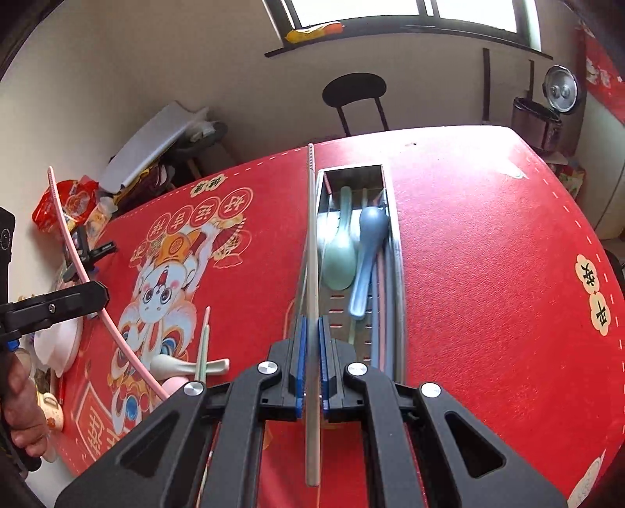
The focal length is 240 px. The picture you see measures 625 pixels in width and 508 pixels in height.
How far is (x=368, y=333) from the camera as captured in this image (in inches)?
8.57

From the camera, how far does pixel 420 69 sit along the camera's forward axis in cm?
75.9

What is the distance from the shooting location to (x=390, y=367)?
187mm

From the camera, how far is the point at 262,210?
376mm

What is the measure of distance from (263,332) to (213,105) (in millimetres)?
1205

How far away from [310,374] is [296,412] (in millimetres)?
38

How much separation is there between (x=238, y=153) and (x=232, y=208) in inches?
38.08

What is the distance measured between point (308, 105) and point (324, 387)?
119.6cm

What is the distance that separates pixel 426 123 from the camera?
3.265ft

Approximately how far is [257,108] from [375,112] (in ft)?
1.896

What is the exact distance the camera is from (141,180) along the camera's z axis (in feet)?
2.326

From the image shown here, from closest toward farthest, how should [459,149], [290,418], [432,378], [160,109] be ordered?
1. [290,418]
2. [432,378]
3. [459,149]
4. [160,109]

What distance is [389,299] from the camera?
0.225m

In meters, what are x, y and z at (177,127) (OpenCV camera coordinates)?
(-0.638, -0.638, 0.897)

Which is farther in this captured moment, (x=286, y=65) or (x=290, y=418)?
(x=286, y=65)

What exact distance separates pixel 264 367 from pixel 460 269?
0.231 meters

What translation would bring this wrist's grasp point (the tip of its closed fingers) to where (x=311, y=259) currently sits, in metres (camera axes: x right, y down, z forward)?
(-0.001, -0.037, 0.011)

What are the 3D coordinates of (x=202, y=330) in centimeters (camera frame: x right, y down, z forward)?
(-12.9, 8.4, 26.0)

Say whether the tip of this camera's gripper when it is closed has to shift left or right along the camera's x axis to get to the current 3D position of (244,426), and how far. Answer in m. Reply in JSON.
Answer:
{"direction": "left", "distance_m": 0.020}

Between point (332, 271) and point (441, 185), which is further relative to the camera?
point (441, 185)

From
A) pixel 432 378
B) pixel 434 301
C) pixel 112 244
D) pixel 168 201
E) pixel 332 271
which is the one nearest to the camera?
pixel 432 378

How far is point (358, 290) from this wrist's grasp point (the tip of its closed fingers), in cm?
11.3

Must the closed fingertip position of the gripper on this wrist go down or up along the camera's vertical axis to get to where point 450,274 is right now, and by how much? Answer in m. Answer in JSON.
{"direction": "up", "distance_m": 0.021}

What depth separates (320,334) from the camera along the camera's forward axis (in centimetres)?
10.6

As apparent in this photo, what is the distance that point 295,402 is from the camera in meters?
0.069

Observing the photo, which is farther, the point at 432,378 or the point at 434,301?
the point at 434,301

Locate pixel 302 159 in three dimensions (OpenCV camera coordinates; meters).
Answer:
(-0.016, -0.194, 0.434)
